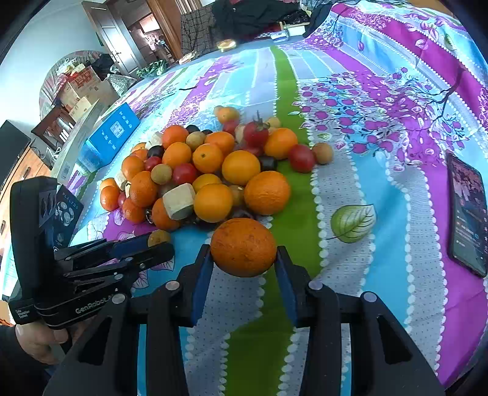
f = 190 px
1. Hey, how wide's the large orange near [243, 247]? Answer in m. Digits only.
0.040
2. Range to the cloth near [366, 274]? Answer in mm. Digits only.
107
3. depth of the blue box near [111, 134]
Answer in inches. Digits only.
13.7
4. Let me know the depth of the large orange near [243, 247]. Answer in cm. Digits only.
10.2
